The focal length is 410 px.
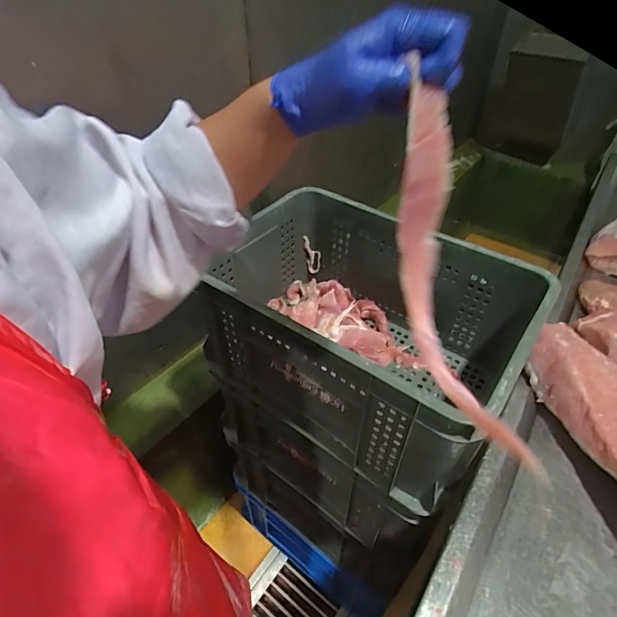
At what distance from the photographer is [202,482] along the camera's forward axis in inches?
52.30

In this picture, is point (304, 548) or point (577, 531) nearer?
point (577, 531)

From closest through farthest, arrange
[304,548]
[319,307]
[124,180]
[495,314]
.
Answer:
[124,180] → [495,314] → [319,307] → [304,548]

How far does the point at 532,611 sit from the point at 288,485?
53.2cm

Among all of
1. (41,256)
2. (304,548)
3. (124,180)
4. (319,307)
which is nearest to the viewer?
(41,256)

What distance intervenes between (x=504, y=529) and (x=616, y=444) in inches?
7.41

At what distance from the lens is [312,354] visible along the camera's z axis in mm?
567

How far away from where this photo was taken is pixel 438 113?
28.7cm

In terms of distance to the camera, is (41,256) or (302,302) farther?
(302,302)

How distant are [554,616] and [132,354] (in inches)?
37.04

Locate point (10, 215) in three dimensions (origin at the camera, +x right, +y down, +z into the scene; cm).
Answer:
(-16.4, -5.1, 22.4)

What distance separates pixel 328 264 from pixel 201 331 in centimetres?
36.2

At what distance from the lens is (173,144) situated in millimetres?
347

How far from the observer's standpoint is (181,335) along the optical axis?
3.352ft

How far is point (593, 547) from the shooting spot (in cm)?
51.8

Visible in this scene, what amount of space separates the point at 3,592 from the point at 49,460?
5.6 centimetres

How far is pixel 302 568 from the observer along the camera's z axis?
118.3cm

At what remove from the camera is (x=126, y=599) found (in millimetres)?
259

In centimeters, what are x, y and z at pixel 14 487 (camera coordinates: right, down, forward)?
(-13.7, 8.3, 19.0)

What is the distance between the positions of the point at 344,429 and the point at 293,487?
33.4cm

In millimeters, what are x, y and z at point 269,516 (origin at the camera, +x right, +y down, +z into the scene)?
(-106, 566, 1107)

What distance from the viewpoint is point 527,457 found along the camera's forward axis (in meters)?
0.243

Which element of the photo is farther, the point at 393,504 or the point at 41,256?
the point at 393,504
